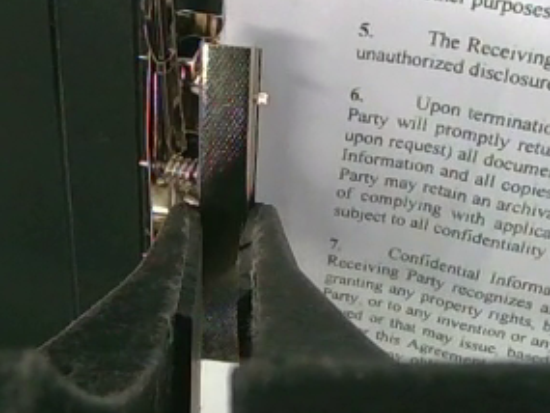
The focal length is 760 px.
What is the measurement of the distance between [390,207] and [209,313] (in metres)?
0.042

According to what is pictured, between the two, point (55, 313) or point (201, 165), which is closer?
point (201, 165)

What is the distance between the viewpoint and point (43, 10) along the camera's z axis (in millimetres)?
158

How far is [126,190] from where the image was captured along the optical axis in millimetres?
175

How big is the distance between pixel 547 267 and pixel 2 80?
0.408 feet

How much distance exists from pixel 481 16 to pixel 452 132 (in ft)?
0.074

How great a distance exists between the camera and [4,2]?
0.160 m

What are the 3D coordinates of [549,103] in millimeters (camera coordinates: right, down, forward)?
(49, -19, 134)

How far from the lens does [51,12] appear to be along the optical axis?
0.158 m

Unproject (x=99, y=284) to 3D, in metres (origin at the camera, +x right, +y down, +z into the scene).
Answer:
(-0.044, 0.019, 0.192)

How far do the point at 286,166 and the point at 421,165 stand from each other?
28 mm

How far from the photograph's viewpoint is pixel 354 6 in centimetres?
13.6

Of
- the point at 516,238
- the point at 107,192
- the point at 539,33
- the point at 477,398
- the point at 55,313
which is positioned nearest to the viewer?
the point at 477,398

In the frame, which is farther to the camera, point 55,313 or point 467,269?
point 55,313

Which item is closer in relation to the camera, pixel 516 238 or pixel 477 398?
pixel 477 398

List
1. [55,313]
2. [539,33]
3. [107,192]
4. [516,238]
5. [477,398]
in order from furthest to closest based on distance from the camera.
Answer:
[55,313]
[107,192]
[516,238]
[539,33]
[477,398]

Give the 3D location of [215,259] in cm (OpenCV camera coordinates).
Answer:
(-1.1, 1.0, 14.6)

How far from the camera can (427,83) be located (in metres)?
0.139

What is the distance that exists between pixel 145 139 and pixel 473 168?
6.9 centimetres

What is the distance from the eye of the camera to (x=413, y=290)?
0.163 m

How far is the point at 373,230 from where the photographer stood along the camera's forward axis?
0.158m

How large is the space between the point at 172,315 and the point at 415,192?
0.239 feet

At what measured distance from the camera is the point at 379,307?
0.548ft
